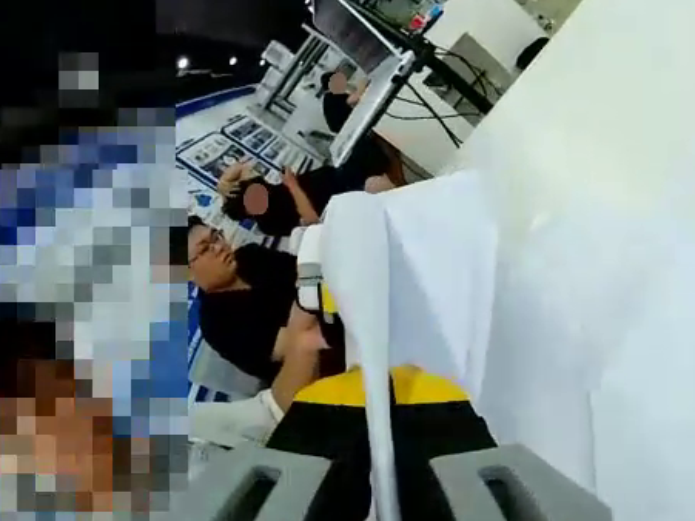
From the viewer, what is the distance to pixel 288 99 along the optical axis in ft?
14.118

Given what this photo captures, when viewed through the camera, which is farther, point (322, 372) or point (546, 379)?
point (322, 372)

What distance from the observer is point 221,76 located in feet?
12.789

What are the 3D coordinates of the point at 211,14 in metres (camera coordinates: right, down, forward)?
(-0.395, -0.646, 0.635)

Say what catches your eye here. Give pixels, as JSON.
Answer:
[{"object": "table", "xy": [688, 111]}]

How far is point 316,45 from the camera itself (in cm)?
385.8

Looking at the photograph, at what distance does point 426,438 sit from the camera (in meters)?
0.072

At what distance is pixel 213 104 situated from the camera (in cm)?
355.5

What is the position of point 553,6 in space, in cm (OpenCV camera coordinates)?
(185.4, -228.6, 180.7)

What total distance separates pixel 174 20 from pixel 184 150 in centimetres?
212.4

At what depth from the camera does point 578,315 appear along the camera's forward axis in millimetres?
178

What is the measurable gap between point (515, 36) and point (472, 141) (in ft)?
5.184

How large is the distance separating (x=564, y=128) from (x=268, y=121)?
4.598 metres

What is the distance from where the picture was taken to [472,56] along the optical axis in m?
1.445

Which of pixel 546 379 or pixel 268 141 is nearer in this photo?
pixel 546 379

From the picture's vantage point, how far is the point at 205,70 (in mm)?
3489

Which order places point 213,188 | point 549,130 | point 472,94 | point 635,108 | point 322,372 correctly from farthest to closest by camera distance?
point 213,188 → point 472,94 → point 322,372 → point 549,130 → point 635,108

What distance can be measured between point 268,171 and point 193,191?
3.753 ft
